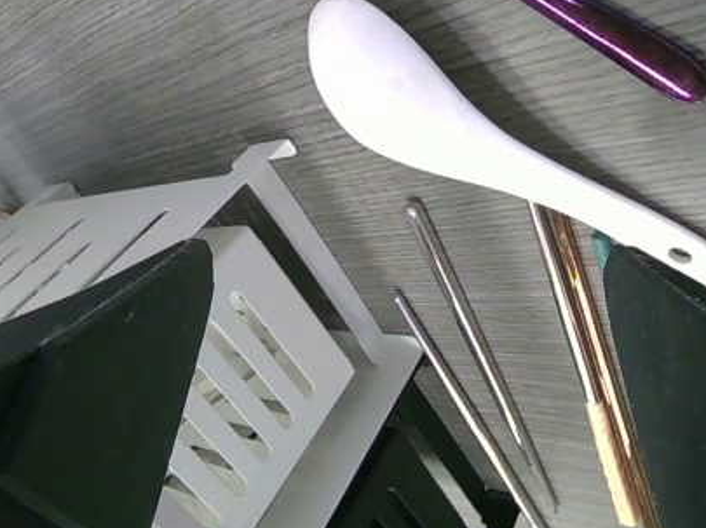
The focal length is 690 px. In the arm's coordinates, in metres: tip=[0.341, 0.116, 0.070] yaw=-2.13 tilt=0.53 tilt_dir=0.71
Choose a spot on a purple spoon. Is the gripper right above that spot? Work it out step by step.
Purple spoon: pixel (621, 39)
Going straight down, the gripper lands at: (483, 149)
Error right in the image: about 0.027 m
Error up in the image: about 0.034 m
Image right, in the arm's axes = (cos(yaw), sin(yaw)) = (cos(-2.13), sin(-2.13)) = (-0.531, -0.848)
Image up, in the arm's axes = (-sin(yaw), cos(yaw)) = (0.848, -0.531)
Move = error right * image right + error up * image up = 0.027 * (-0.531, -0.848) + 0.034 * (0.848, -0.531) = (0.014, -0.041) m
New position = tip + move = (0.341, 0.116) + (0.014, -0.041) = (0.355, 0.075) m
Distance to move = sqrt(0.014^2 + (-0.041)^2) = 0.043 m
Lined up (within 0.02 m)? 0.043 >= 0.02, so no
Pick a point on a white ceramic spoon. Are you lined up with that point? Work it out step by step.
White ceramic spoon: pixel (382, 84)
Going straight down, the gripper lands at: (483, 149)
Error right in the image: about -0.027 m
Error up in the image: about 0.013 m
Image right, in the arm's axes = (cos(yaw), sin(yaw)) = (cos(-2.13), sin(-2.13)) = (-0.531, -0.848)
Image up, in the arm's axes = (-sin(yaw), cos(yaw)) = (0.848, -0.531)
Move = error right * image right + error up * image up = -0.027 * (-0.531, -0.848) + 0.013 * (0.848, -0.531) = (0.025, 0.016) m
New position = tip + move = (0.341, 0.116) + (0.025, 0.016) = (0.366, 0.132) m
Distance to move = sqrt(0.025^2 + 0.016^2) = 0.030 m
Lined up (within 0.02 m)? 0.030 >= 0.02, so no
